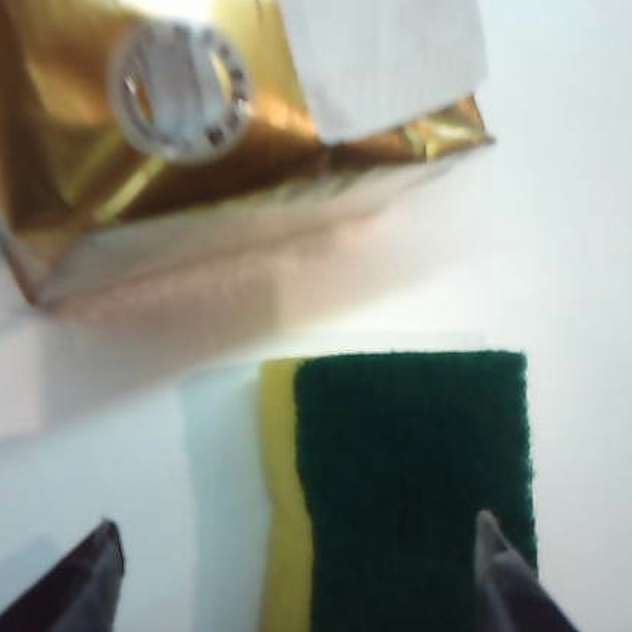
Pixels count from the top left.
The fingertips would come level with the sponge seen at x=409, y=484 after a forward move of 5.3 cm.
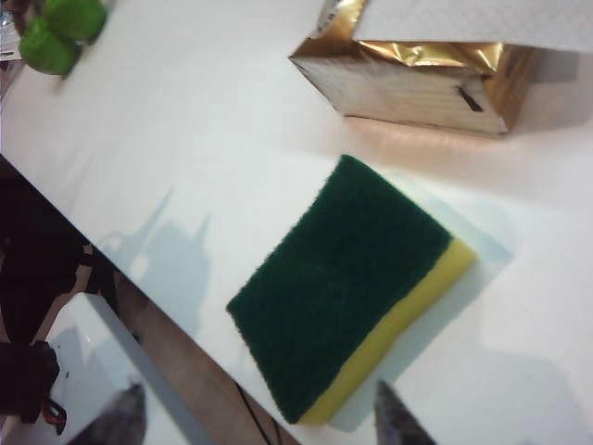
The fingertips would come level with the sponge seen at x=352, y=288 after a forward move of 7.3 cm.
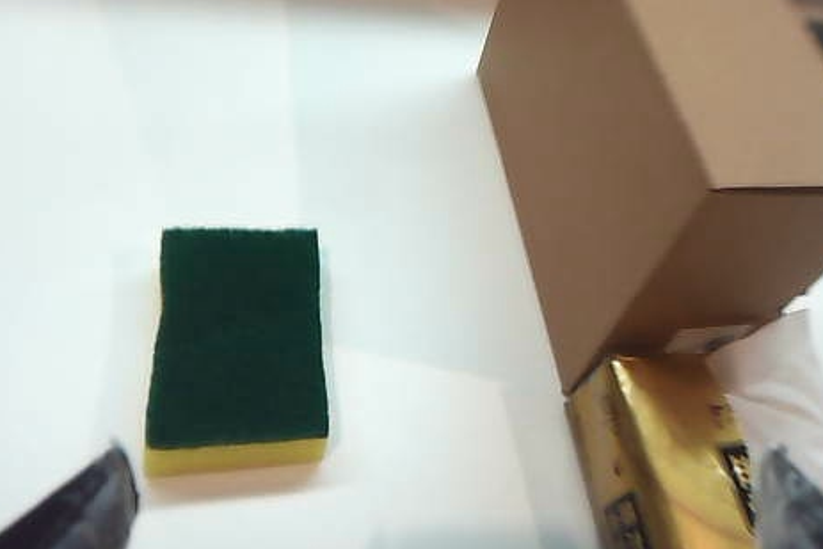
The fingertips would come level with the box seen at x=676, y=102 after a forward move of 22.1 cm.
